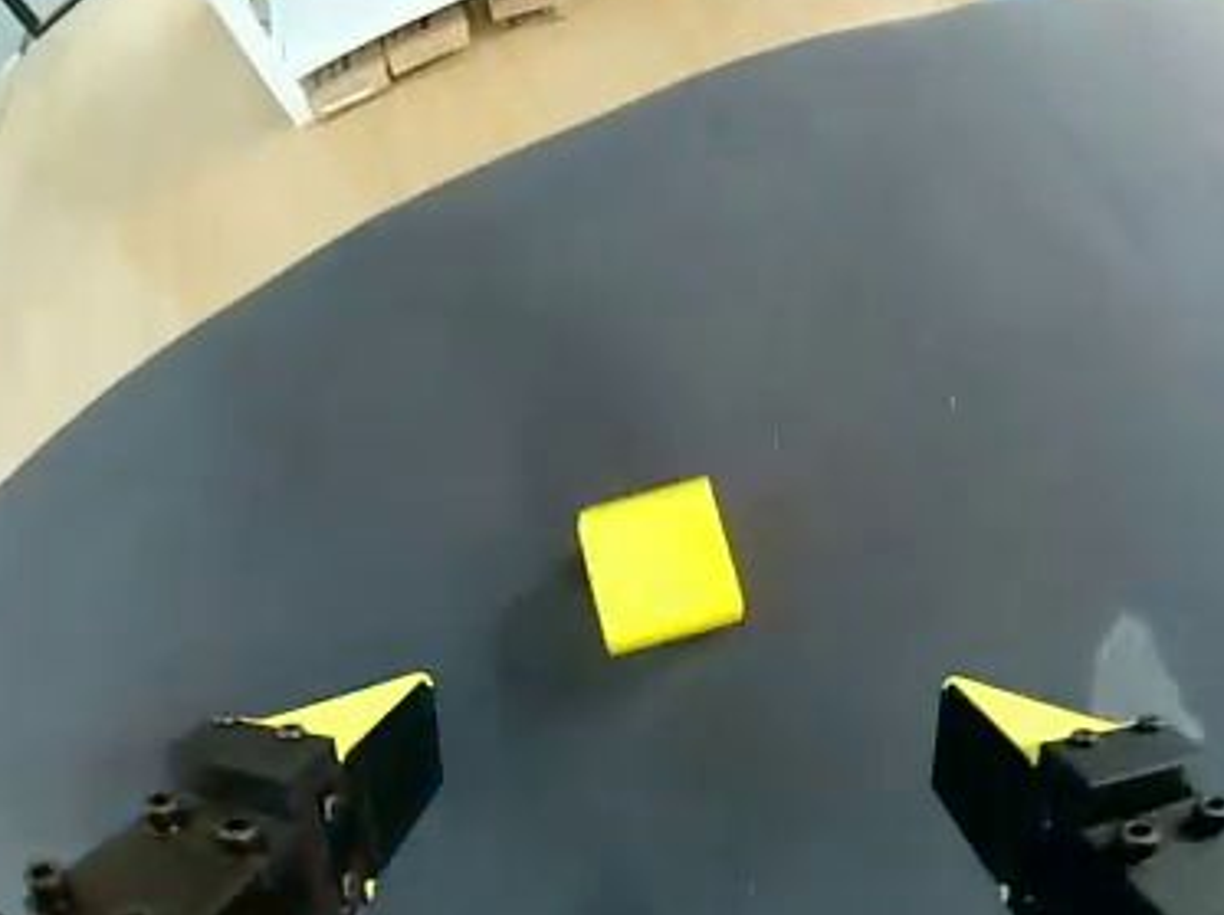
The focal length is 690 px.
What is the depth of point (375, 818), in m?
0.076
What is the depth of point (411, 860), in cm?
14.8
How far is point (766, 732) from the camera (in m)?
0.161
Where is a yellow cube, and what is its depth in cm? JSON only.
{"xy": [664, 578], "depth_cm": 14.5}
